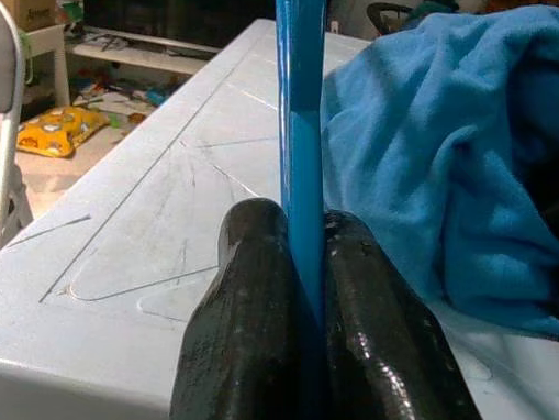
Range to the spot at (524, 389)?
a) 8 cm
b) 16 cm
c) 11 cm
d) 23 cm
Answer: b)
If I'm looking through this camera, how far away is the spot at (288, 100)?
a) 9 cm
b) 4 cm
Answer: a)
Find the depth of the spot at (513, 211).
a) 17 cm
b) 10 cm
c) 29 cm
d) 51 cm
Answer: a)
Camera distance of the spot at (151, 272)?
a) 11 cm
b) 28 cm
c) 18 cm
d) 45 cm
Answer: c)
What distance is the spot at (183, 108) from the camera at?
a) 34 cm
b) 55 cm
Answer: a)
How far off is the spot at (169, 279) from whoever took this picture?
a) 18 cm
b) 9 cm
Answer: a)
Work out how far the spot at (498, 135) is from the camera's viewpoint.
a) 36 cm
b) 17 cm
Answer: b)
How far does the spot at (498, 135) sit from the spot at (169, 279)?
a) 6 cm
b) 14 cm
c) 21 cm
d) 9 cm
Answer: b)
